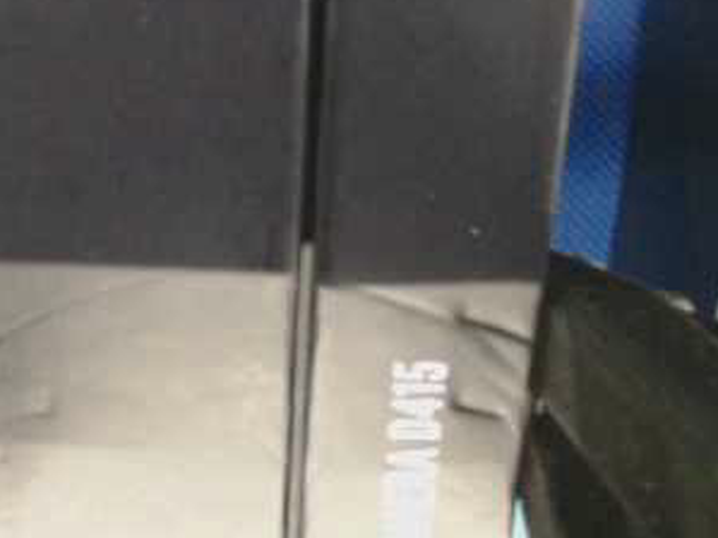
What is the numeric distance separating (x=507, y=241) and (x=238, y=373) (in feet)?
0.084

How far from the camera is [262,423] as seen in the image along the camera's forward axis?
5.37 inches

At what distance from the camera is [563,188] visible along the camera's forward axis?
0.771ft

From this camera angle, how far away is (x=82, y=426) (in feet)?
0.445

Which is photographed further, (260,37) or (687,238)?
(687,238)

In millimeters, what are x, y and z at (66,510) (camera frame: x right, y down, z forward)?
(-26, 22, 140)

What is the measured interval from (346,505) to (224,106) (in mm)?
41

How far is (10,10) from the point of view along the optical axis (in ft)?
0.380

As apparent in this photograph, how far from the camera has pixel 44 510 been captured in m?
0.140

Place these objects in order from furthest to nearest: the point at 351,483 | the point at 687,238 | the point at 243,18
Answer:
the point at 687,238, the point at 351,483, the point at 243,18

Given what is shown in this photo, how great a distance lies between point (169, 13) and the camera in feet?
0.384

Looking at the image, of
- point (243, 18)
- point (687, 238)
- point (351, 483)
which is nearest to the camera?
point (243, 18)

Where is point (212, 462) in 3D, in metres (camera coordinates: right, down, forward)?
(-0.013, 0.017, 0.138)

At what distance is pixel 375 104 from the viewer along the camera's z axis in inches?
4.81

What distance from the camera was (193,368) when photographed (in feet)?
0.437

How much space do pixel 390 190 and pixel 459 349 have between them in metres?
0.016

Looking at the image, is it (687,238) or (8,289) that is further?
(687,238)

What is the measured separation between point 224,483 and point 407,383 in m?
0.019

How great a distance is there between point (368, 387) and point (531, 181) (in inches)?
0.94

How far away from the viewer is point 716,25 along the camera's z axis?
18.8cm

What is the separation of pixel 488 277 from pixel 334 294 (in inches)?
0.50

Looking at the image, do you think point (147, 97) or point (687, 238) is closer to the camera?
point (147, 97)

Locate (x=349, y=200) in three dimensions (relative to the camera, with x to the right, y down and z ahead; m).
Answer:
(-0.001, -0.006, 0.126)
